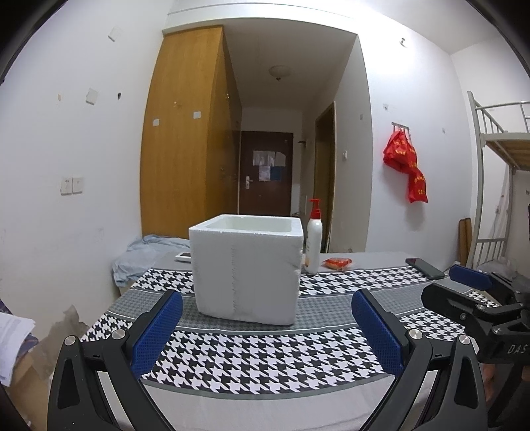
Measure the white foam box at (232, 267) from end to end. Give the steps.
True size ~ 17.4 cm
Opposite edges: (191, 265), (300, 272)
Size in pixels = sqrt((300 - 191)**2 + (272 - 265)**2) = 109 px
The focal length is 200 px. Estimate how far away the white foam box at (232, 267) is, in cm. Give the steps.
Distance from the camera = focal length * true size / size in pixels = 200 * 17.4 / 109 = 31.9 cm
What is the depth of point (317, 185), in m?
2.910
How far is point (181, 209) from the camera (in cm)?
149.2
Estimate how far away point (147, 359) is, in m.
0.063
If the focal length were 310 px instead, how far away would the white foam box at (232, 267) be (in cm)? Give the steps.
Distance from the camera = focal length * true size / size in pixels = 310 * 17.4 / 109 = 49.5 cm
